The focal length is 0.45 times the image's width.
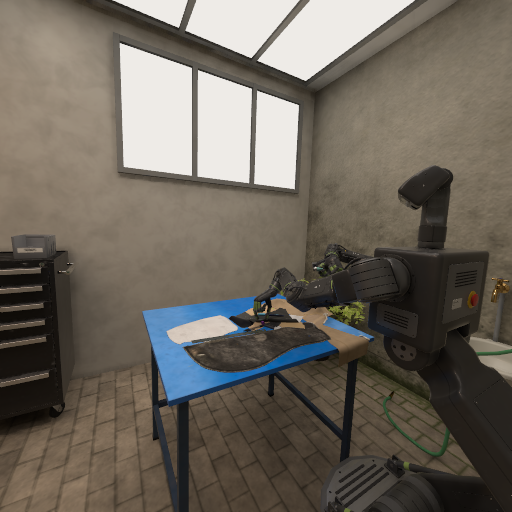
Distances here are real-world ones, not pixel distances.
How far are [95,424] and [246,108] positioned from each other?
2603mm

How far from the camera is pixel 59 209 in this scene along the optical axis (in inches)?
65.42

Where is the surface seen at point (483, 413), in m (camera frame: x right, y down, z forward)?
(0.491, 0.340, 0.527)

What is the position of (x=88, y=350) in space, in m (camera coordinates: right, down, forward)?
(-1.266, 0.714, 1.848)

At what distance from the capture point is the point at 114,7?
5.252 feet

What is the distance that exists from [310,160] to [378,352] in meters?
1.995

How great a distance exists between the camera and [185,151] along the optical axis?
6.596 ft

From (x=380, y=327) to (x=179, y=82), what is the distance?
221.5cm

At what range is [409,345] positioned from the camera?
0.608 meters

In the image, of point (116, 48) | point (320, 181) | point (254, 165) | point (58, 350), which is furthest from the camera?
point (320, 181)

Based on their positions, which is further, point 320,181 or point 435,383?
point 320,181

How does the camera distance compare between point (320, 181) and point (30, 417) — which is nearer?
point (30, 417)

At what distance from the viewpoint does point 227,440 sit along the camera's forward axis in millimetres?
1354

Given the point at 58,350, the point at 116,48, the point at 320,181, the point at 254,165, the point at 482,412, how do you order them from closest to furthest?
the point at 482,412
the point at 58,350
the point at 116,48
the point at 254,165
the point at 320,181

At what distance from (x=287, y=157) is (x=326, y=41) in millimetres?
922

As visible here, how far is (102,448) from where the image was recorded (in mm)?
1281

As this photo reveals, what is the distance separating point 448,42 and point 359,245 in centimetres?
143.8

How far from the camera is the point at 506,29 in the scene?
132.4cm

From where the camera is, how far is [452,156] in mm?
1553

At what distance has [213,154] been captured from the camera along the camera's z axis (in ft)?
6.979

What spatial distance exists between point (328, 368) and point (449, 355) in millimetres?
1646

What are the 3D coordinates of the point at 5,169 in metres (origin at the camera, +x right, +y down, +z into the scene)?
(-1.547, -0.534, 1.510)

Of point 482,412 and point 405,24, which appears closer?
point 482,412
